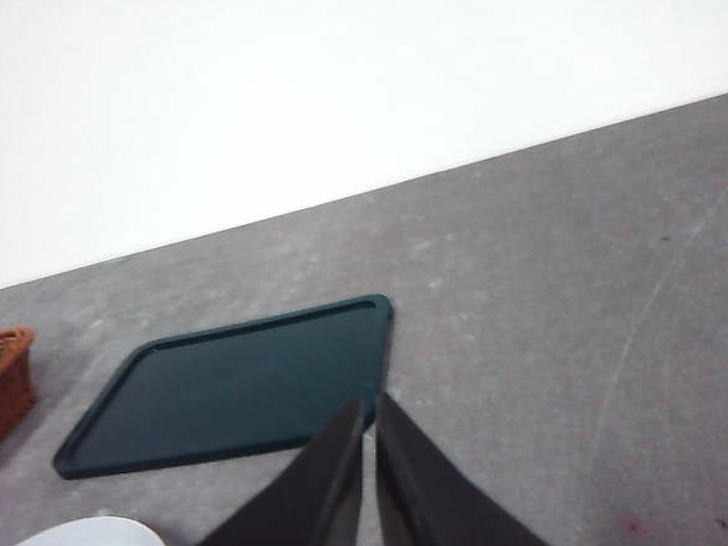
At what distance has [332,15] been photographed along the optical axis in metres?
0.639

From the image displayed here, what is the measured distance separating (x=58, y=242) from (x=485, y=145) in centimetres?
63.5

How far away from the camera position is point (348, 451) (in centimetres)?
9.5

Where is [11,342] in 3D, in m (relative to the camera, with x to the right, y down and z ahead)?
(-0.323, 0.064, 0.511)

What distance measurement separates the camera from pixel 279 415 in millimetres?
393

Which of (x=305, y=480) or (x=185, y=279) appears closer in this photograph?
(x=305, y=480)

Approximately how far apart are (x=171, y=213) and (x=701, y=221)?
0.643m

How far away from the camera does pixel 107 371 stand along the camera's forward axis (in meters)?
0.541

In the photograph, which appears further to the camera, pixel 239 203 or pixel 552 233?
pixel 239 203

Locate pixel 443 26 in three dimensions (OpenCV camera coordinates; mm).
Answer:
(89, -277, 629)

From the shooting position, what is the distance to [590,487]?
0.899 ft

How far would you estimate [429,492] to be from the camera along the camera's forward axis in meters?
0.081

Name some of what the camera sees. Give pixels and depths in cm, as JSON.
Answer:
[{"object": "dark tray", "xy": [234, 385], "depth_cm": 44.6}]

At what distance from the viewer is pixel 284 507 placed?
0.077 meters

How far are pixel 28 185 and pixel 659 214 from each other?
2.620 feet

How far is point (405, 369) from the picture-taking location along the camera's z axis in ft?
1.306

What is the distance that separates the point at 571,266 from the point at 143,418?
14.31 inches

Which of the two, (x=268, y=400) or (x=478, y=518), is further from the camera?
(x=268, y=400)
